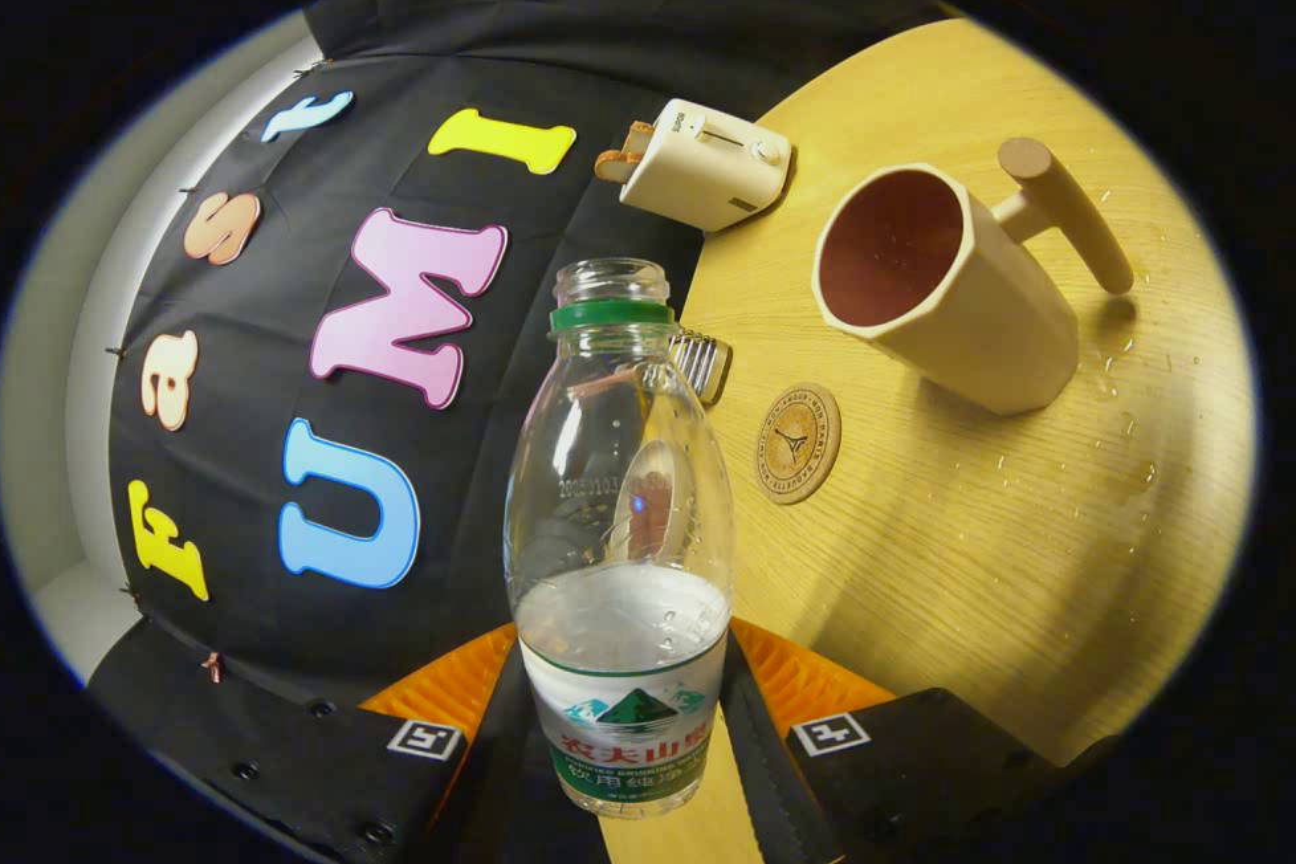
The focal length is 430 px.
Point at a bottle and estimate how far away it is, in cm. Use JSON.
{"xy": [616, 517], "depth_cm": 9.2}
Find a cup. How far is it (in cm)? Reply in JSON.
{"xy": [975, 345], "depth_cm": 11.3}
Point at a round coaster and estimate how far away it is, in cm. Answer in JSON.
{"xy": [799, 424], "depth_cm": 30.3}
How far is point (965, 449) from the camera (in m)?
0.17
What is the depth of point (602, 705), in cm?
8.9
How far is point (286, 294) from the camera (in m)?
0.55
